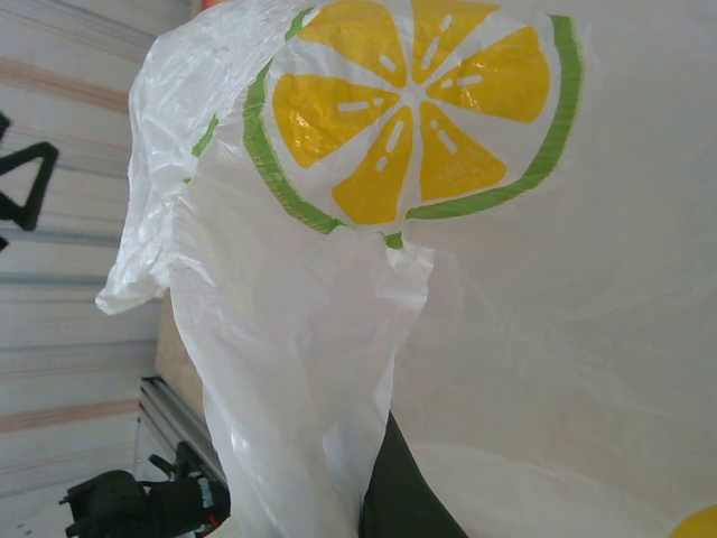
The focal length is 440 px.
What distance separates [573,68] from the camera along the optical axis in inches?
8.97

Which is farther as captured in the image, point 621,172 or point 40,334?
point 40,334

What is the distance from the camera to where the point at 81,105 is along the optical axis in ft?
2.21

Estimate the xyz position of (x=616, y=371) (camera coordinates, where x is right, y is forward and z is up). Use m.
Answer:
(0.131, 0.219, -0.053)

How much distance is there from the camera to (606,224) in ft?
0.73

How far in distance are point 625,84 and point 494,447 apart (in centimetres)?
21.2

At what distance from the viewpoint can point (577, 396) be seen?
0.23 metres

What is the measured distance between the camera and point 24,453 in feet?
2.30

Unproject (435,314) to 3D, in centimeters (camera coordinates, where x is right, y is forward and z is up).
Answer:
(5.3, 29.5, -3.2)

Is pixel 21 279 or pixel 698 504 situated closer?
pixel 698 504

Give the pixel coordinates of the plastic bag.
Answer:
[336, 336]

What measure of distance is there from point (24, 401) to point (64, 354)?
0.09 m

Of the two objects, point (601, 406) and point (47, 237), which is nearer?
point (601, 406)

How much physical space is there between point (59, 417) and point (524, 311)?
0.79 m

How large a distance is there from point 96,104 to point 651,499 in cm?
81.3

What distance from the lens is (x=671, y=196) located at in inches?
8.07

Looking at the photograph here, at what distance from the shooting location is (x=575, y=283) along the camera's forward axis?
234 millimetres

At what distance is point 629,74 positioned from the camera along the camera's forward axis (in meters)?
0.21
